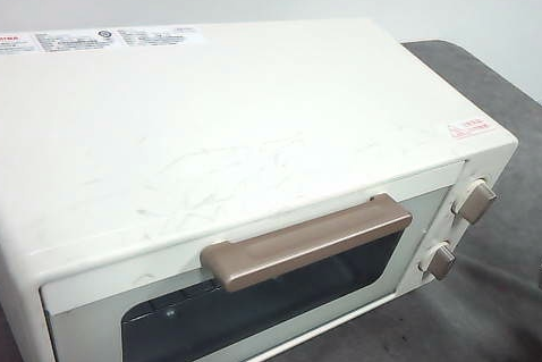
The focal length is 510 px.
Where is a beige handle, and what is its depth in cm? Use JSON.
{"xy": [251, 261], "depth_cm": 26.7}
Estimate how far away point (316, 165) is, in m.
0.319
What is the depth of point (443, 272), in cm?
48.1
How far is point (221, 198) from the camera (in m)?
0.276
